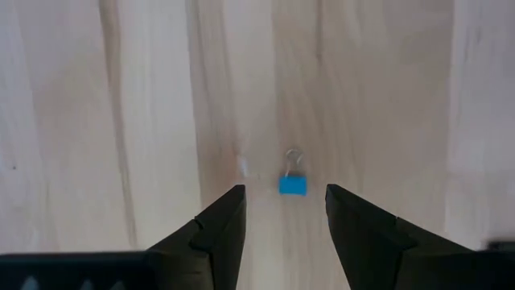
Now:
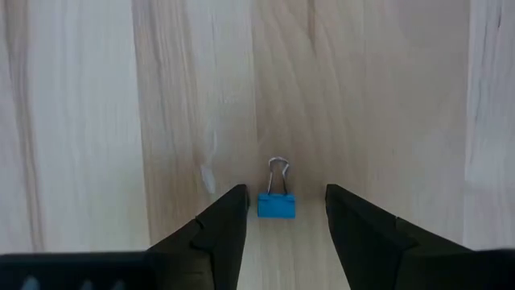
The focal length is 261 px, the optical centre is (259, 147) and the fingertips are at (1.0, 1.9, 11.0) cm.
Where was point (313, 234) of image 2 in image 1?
[321, 207]
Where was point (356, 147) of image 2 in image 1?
[354, 141]
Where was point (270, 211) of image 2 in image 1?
[288, 189]
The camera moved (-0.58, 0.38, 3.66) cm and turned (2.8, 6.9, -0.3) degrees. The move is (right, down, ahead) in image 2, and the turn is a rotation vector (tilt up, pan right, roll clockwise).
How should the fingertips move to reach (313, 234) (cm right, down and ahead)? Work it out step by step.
In image 1: (321, 207)
Lens distortion: small
Without the rotation = (321, 207) rotated by (-2.8, -6.9, 0.3) degrees = (289, 219)
Parallax in x = 289 - 313 = -24 px
Pixels from centre = 289 - 259 = 30 px
Depth = (focal length * move right - pixels from centre * move ahead) / parallax = (261 * (-0.58) - 30 * 3.66) / (-24) = (-151.38 - 109.8) / (-24) = -261.18 / (-24) = 10.9 cm
Right of the camera = (x - centre x) * depth / focal length = (313 - 259) * 10.9 / 261 = 2.3 cm
Down from the camera = (y - centre y) * depth / focal length = (234 - 147) * 10.9 / 261 = 3.6 cm
Offset = (right, down, depth) - fingertips = (2.3, 3.6, 10.9) - (1.0, 1.9, 11.0) = (1.3, 1.7, -0.1) cm
Between the fingers? maybe
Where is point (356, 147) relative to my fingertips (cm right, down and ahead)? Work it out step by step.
In image 1: (354, 141)
Lens distortion: small
Without the rotation = (354, 141) rotated by (-2.8, -6.9, 0.3) degrees = (320, 154)
Parallax in x = 320 - 356 = -36 px
Pixels from centre = 320 - 259 = 61 px
Depth = (focal length * move right - pixels from centre * move ahead) / parallax = (261 * (-0.58) - 61 * 3.66) / (-36) = (-151.38 - 223.26) / (-36) = -374.64 / (-36) = 10.4 cm
Right of the camera = (x - centre x) * depth / focal length = (356 - 259) * 10.4 / 261 = 3.9 cm
Down from the camera = (y - centre y) * depth / focal length = (147 - 147) * 10.4 / 261 = 0.0 cm
Offset = (right, down, depth) - fingertips = (3.9, 0.0, 10.4) - (1.0, 1.9, 11.0) = (2.9, -1.9, -0.6) cm
Between the fingers? no
